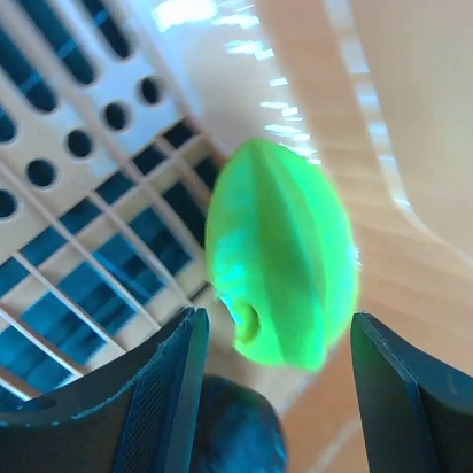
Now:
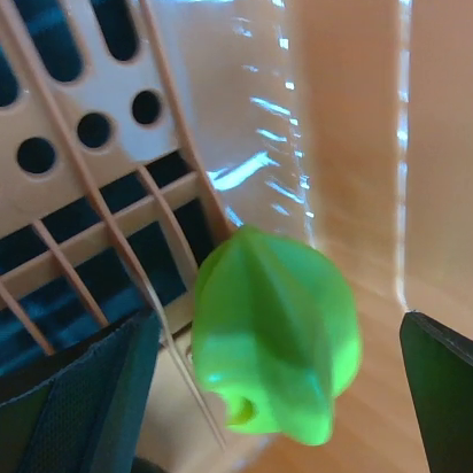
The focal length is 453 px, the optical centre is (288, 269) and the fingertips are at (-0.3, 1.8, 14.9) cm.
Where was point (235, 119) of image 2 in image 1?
[229, 90]
